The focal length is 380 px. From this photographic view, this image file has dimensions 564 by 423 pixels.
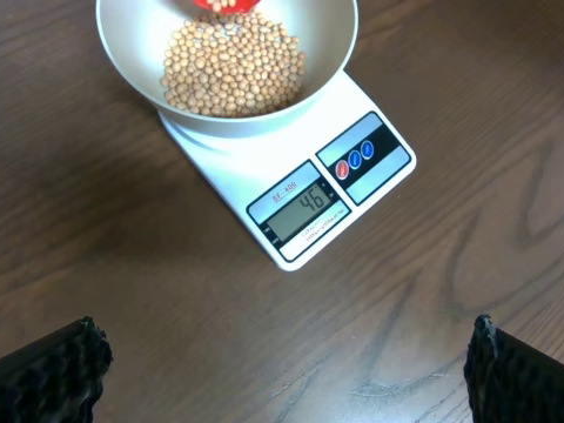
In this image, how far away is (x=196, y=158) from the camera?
0.300m

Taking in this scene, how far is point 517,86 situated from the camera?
0.368m

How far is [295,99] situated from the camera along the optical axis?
29.5 centimetres

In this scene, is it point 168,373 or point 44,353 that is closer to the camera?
point 44,353

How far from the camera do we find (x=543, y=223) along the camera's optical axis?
33.1cm

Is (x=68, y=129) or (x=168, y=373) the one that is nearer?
(x=168, y=373)

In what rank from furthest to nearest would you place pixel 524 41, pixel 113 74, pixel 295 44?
pixel 524 41 > pixel 113 74 > pixel 295 44

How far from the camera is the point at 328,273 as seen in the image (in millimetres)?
304

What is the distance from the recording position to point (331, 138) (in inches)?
12.40

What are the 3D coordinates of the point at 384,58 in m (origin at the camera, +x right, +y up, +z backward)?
(0.099, 0.147, -0.364)

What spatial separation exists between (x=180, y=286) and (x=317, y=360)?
0.387ft

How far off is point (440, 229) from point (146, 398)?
26.3 centimetres

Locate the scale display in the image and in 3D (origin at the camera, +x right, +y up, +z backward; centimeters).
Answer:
(303, 205), at (1.7, 0.5, -30.1)

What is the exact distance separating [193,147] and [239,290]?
0.385ft

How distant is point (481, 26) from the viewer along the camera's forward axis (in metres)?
0.385

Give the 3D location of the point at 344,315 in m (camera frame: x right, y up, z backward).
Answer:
(0.049, -0.081, -0.296)

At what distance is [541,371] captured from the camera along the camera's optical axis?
0.234 feet

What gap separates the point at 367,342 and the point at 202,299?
0.130 m
